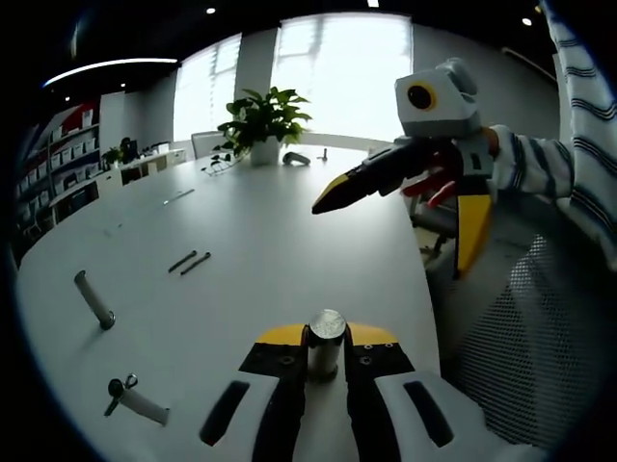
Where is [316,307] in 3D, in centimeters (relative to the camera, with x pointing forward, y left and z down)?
(19.2, 0.6, 7.0)

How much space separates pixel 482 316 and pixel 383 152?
0.681 ft

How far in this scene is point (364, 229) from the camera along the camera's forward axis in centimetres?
34.7

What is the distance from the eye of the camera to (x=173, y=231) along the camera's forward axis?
28.9 cm

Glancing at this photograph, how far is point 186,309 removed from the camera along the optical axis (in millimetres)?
163

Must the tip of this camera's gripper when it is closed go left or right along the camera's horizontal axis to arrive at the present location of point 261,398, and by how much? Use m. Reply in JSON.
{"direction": "left", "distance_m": 0.022}

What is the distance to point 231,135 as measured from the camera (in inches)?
28.50

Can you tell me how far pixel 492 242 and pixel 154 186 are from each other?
2.981 feet

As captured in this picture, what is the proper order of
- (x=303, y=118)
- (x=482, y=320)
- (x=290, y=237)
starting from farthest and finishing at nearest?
(x=303, y=118), (x=290, y=237), (x=482, y=320)

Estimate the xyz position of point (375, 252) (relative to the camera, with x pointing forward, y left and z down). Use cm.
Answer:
(28.6, -7.5, 2.4)

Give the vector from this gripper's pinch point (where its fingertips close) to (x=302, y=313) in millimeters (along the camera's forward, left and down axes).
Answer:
(68, 23, 14)

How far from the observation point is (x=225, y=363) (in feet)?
0.411

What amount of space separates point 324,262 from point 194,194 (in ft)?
1.390

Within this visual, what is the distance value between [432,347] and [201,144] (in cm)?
180.3

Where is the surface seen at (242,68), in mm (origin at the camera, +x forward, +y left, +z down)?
(2023, 1153, -2398)

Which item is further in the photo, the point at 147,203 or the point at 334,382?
the point at 147,203

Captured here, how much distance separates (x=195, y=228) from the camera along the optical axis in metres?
0.305

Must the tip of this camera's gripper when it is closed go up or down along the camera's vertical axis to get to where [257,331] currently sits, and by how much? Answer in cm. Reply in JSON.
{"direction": "down", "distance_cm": 2.5}

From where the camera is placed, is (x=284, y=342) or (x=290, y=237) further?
(x=290, y=237)

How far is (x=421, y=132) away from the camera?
161mm

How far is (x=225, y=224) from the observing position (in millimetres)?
325

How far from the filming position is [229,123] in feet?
2.247

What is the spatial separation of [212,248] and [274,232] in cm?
10.0

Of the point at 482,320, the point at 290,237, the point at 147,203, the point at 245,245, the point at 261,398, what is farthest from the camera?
the point at 147,203

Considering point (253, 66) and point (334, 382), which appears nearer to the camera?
point (334, 382)

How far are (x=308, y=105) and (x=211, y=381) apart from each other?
105.82 inches

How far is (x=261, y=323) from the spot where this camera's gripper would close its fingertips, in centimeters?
8.1
